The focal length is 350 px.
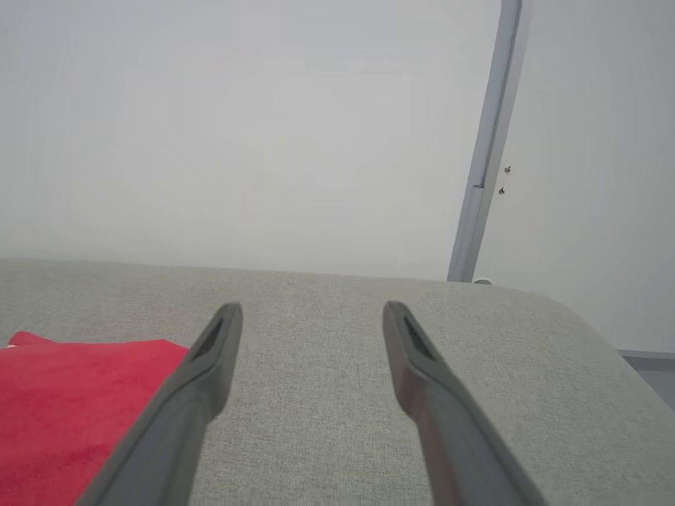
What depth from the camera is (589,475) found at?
249mm

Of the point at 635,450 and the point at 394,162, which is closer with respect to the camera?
the point at 635,450

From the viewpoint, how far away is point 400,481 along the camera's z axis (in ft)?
0.760

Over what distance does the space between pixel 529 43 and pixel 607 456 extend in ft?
1.979

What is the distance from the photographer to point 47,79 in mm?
513

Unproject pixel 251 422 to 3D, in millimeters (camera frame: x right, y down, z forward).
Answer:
(-65, 128, 257)

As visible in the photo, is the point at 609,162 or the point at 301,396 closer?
the point at 301,396

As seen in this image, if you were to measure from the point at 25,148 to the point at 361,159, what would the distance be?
1.984 ft

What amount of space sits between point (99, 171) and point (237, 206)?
258 mm

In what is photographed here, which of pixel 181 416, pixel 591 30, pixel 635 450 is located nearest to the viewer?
pixel 181 416

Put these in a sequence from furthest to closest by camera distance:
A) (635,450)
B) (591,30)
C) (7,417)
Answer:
(591,30), (635,450), (7,417)

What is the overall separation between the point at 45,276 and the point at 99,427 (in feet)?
1.178

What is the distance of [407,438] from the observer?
26.0 cm

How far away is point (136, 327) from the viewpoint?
34.1cm

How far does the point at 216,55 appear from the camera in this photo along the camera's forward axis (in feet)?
1.711

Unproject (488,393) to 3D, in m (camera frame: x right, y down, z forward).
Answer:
(0.127, 0.119, 0.308)

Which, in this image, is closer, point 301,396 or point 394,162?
point 301,396

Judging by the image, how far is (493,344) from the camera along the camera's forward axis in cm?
37.2

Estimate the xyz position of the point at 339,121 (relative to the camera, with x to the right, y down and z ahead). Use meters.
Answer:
(0.002, -0.221, 0.582)

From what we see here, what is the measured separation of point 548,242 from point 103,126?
0.881 meters

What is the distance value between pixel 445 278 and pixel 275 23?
543 mm

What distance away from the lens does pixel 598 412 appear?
304 mm

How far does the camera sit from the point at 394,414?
10.92 inches
